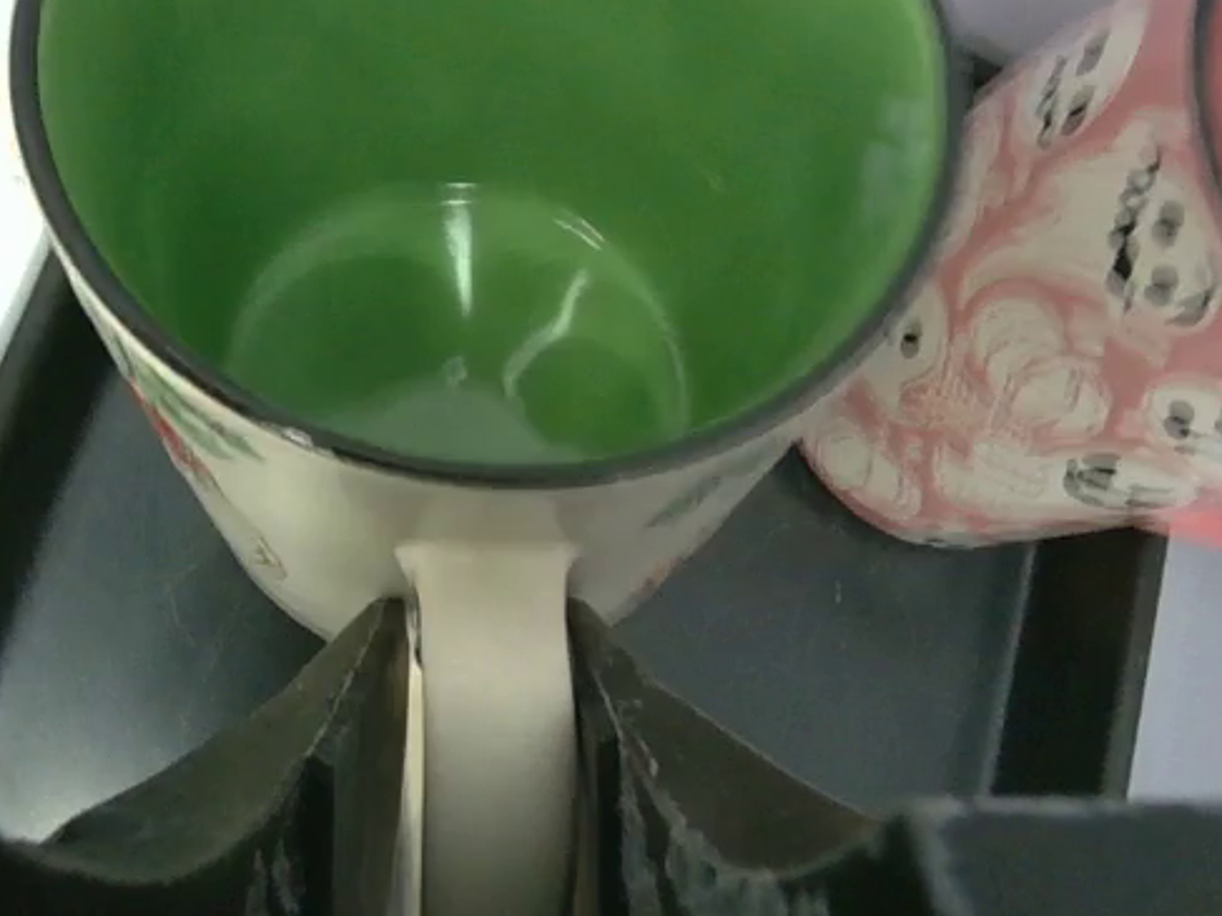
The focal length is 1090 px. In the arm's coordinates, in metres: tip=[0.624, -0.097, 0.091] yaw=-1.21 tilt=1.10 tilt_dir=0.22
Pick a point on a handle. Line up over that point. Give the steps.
Handle: at (490, 716)
Where the gripper would land: (476, 622)
Offset right in the picture ~ -0.009 m
Offset up in the picture ~ -0.013 m
Picture right, in the arm's axes = (cos(yaw), sin(yaw)) = (cos(-1.21), sin(-1.21)) = (0.353, -0.936)
Picture up, in the arm's axes = (-sin(yaw), cos(yaw)) = (0.936, 0.353)
Move = offset right * picture right + offset up * picture up = -0.009 * (0.353, -0.936) + (-0.013) * (0.936, 0.353) = (-0.015, 0.004) m
Target = tip + move = (0.624, -0.097) + (-0.015, 0.004) = (0.609, -0.093) m
Distance to move = sqrt((-0.015)**2 + 0.004**2) = 0.016 m
Lined up to begin with (within 0.02 m)? 0.016 < 0.02, so yes
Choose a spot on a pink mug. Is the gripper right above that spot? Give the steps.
Pink mug: at (1213, 327)
Where the gripper would land: (476, 622)
Offset right in the picture ~ 0.091 m
Offset up in the picture ~ 0.036 m
Picture right, in the arm's axes = (cos(yaw), sin(yaw)) = (cos(-1.21), sin(-1.21)) = (0.353, -0.936)
Picture up, in the arm's axes = (-sin(yaw), cos(yaw)) = (0.936, 0.353)
Move = offset right * picture right + offset up * picture up = 0.091 * (0.353, -0.936) + 0.036 * (0.936, 0.353) = (0.066, -0.072) m
Target = tip + move = (0.624, -0.097) + (0.066, -0.072) = (0.690, -0.169) m
Distance to move = sqrt(0.066**2 + (-0.072)**2) = 0.098 m
Lined up (within 0.02 m)? 0.098 >= 0.02, so no
